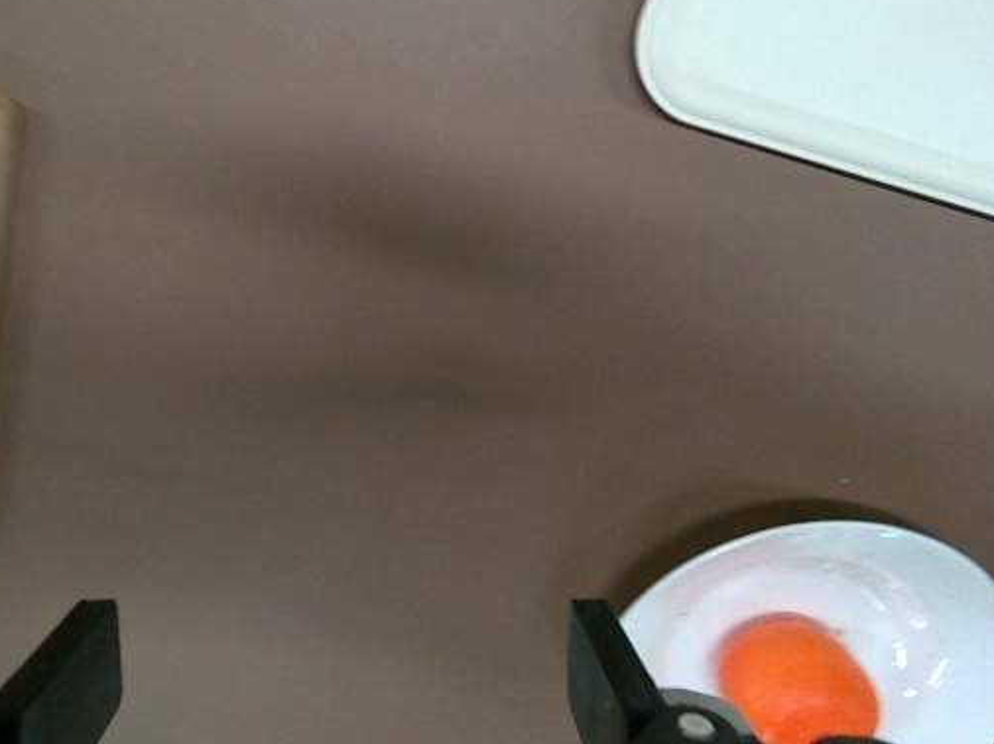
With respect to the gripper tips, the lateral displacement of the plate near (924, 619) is 29.6 centimeters to the right.
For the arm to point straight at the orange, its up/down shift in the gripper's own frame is 13.7 centimeters down.
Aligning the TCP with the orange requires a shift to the right.
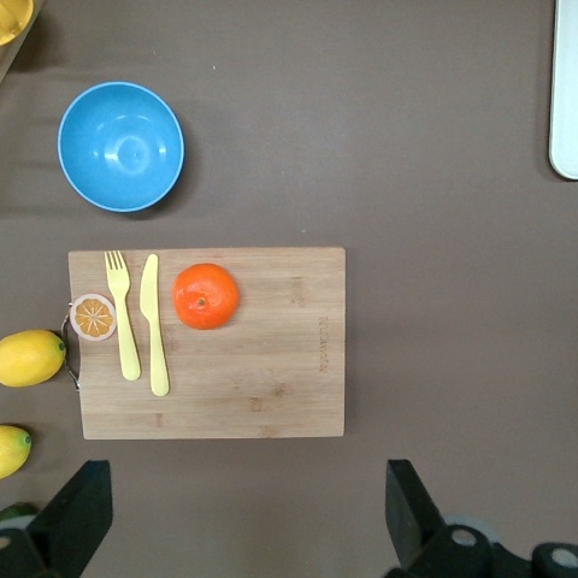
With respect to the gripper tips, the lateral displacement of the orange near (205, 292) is 7.1 centimeters to the left.
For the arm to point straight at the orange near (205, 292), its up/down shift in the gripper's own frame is 3.4 centimeters up.
